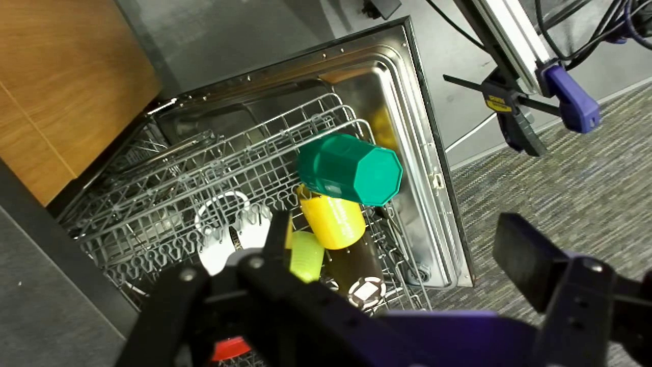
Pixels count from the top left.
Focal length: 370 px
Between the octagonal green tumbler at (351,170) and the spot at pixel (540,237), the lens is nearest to the spot at pixel (540,237).
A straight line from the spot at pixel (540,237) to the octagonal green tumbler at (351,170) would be 0.276 m long.
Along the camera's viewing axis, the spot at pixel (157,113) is 0.885 m out.
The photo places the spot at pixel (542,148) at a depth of 0.527 m.
